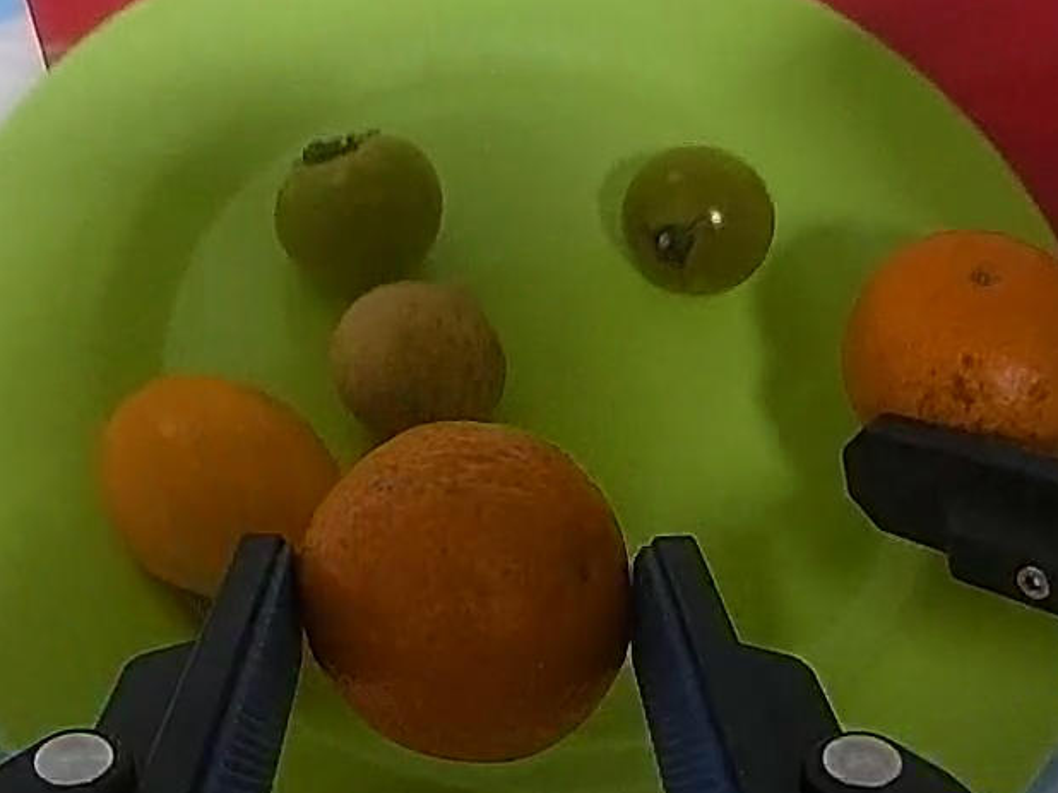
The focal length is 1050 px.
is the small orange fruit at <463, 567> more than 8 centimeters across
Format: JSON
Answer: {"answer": false}
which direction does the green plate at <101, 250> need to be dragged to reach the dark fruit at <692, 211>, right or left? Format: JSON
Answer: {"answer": "right"}
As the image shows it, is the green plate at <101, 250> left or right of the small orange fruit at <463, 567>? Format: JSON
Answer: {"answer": "left"}
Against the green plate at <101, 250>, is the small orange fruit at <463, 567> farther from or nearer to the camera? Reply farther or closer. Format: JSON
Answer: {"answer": "closer"}
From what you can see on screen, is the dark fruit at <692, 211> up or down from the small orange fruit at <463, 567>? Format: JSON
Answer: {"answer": "up"}
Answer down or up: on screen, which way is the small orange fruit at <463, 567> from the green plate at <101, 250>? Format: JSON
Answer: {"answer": "down"}
